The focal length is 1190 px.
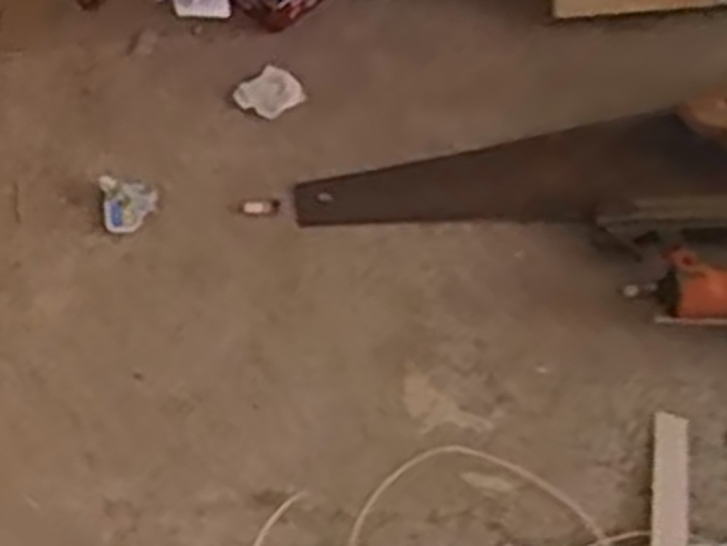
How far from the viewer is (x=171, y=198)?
1064mm

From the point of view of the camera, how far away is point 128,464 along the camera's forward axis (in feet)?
3.003

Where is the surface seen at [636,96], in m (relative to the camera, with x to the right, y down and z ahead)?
(0.265, -0.172, 1.196)

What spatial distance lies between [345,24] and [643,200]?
0.351m

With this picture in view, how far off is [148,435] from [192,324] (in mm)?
114

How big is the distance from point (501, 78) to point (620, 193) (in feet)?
0.596

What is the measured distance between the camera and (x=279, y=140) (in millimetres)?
1109

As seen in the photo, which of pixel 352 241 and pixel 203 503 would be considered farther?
pixel 352 241

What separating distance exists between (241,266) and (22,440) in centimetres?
24.1

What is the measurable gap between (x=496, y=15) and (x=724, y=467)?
53.9cm

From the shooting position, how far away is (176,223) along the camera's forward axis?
3.448 ft

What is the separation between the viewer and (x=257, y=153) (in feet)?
3.605

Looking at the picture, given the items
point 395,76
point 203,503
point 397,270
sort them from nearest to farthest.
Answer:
point 203,503 → point 397,270 → point 395,76

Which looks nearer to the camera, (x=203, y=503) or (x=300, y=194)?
(x=203, y=503)

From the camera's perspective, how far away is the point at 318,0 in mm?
1206

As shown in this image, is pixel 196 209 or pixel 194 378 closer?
pixel 194 378

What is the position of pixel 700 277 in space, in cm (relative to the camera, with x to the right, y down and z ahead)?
(27.6, 0.4, 100.5)

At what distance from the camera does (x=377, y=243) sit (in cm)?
104.1

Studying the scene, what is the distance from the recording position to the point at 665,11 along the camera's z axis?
4.144 ft

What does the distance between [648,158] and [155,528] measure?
1.830 ft

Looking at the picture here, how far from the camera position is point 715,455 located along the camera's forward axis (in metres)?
0.947

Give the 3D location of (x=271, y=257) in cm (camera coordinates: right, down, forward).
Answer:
(-8.0, -1.3, 103.8)

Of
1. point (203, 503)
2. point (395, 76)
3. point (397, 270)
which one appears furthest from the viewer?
point (395, 76)
